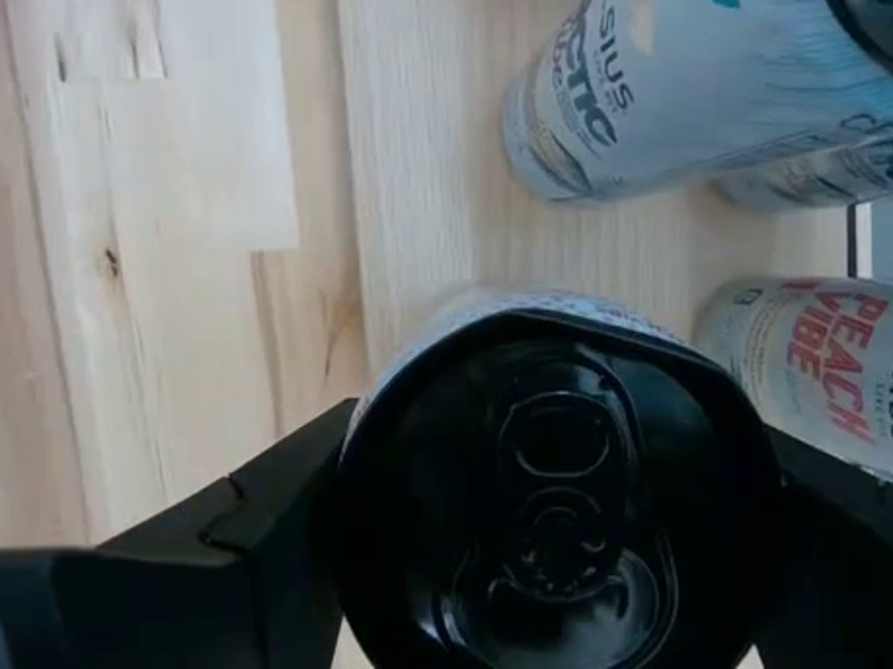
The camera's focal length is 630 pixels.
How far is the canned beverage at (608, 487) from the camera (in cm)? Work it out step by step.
Physical size ≈ 5.5 cm
Endpoints: (340, 487), (778, 487)
Size in pixels = 778 − 340 = 438 px
Distance from the camera = focal length × physical size / size in pixels = 630 × 5.5 / 438 = 7.9 cm
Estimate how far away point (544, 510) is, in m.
0.079
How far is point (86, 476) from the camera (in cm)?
20.5
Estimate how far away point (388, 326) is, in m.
0.215
